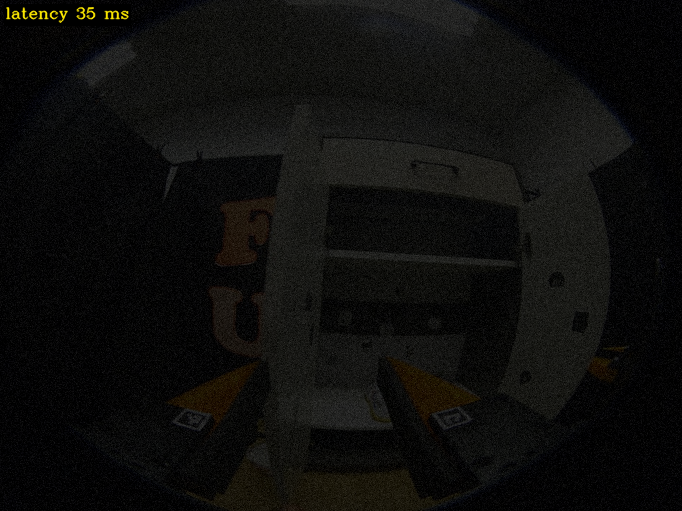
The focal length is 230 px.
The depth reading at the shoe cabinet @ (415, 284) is 0.703 metres.
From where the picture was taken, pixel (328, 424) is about 0.411 metres away.
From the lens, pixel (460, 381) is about 0.603 metres away.
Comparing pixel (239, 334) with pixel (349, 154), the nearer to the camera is pixel (349, 154).
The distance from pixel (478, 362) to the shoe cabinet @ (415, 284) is 0.375 metres.
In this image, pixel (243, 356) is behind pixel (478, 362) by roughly 0.205 metres.
